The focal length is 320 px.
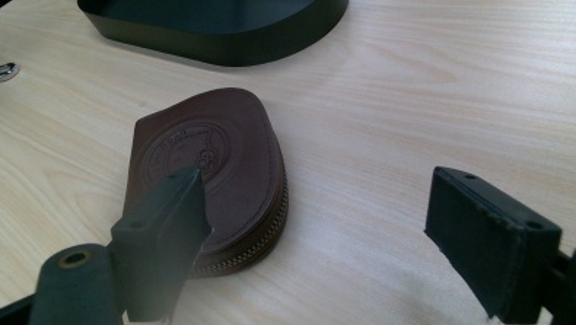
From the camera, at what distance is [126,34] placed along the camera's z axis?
0.293 meters

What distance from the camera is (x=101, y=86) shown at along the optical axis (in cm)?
27.6

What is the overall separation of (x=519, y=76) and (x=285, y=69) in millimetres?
145

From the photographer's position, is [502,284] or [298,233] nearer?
[502,284]

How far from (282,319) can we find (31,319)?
0.106m

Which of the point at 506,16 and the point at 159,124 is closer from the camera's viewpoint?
the point at 159,124

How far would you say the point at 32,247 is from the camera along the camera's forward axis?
0.191 metres

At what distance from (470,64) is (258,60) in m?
0.142

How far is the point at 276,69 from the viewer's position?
0.233m

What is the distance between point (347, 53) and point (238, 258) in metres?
0.161

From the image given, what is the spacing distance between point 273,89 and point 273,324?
0.148 meters

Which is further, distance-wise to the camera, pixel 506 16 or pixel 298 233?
pixel 506 16

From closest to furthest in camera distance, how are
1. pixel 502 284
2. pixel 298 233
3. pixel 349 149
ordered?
pixel 502 284, pixel 298 233, pixel 349 149

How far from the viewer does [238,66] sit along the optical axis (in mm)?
245

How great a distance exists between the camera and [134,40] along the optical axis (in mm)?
294

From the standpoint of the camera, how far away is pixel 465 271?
3.17 inches

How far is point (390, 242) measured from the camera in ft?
0.476

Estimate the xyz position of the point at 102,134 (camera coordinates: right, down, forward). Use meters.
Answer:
(-0.139, -0.021, 0.237)

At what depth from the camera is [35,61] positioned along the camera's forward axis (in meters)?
0.334

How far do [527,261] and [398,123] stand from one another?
126 millimetres

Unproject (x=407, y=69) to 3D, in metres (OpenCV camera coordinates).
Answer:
(0.077, -0.060, 0.204)

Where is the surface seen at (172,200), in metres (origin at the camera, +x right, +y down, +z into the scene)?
(-0.028, 0.009, 0.078)

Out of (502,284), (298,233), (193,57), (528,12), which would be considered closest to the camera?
(502,284)
